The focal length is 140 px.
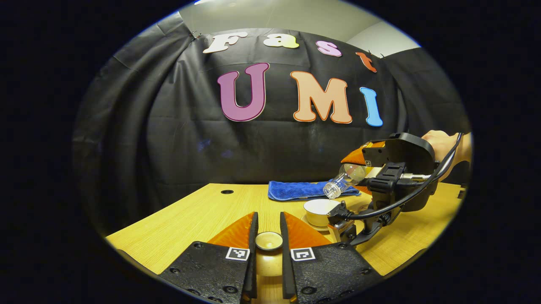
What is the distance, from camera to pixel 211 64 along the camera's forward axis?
56.2cm

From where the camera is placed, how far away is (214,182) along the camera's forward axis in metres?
0.639

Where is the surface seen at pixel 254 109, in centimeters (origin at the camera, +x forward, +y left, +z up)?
(53.7, 6.4, 21.8)

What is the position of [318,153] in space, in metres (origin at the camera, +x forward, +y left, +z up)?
(0.619, -0.235, 0.009)

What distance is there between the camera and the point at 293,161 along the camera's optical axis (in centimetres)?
63.0

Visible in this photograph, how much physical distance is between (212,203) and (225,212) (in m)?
0.086

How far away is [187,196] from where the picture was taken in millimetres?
400

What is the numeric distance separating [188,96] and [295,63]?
1.986ft

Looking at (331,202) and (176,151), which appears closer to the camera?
(331,202)

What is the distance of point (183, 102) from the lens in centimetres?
54.1

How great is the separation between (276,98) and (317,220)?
57.0 centimetres

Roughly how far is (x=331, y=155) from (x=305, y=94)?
0.357 m

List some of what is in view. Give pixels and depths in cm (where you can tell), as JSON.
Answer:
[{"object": "bottle", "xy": [344, 179]}, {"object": "teacup lid", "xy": [269, 241], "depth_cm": 9.7}, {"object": "folded blue towel", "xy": [302, 190], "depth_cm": 41.9}]

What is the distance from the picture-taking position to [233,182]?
2.126 ft

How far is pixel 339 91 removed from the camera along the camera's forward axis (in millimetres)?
572

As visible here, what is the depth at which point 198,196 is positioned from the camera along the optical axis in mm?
426

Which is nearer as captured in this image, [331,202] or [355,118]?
[331,202]

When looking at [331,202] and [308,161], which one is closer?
[331,202]
